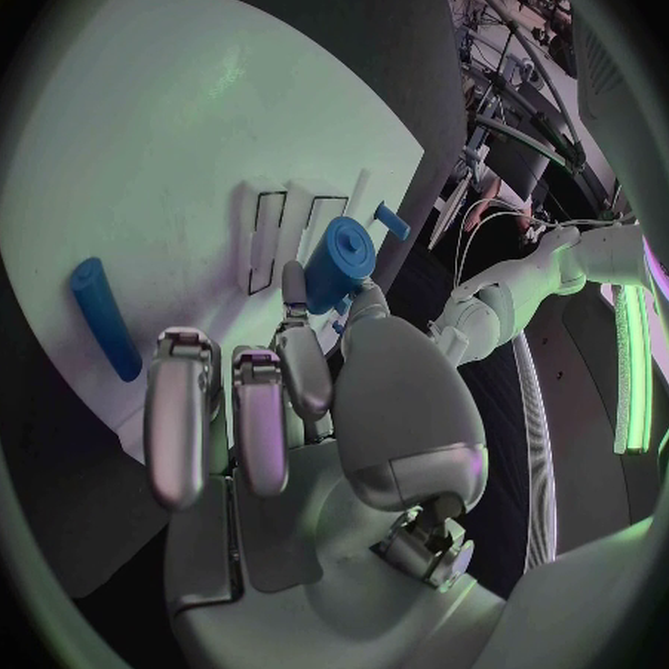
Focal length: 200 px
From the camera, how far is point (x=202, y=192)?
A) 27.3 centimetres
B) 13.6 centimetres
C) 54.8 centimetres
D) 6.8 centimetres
D) 6.8 centimetres
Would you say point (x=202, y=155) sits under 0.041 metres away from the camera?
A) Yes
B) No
B) No
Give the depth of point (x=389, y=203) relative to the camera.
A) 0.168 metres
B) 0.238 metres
B) 0.238 metres
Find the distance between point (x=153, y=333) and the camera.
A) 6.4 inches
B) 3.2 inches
B) 3.2 inches
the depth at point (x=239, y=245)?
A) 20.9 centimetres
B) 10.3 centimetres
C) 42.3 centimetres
B) 10.3 centimetres
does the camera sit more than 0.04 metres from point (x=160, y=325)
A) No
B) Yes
B) Yes
